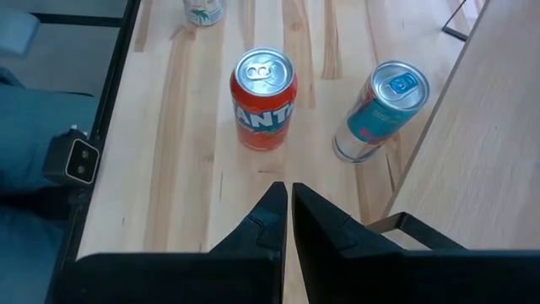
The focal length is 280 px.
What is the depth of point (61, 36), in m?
1.502
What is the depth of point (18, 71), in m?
1.402
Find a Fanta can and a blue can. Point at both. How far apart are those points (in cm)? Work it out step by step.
Fanta can: at (263, 97), depth ≈ 24.3 cm
Blue can: at (380, 111), depth ≈ 24.0 cm
Gap in the image plane ≈ 10.3 cm
Depth gap = 24.3 - 24.0 = 0.3 cm
Total distance = sqrt(gap in the image plane^2 + depth gap^2) = sqrt(10.3^2 + 0.3^2) = 10.3 cm
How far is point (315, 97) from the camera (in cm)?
38.6
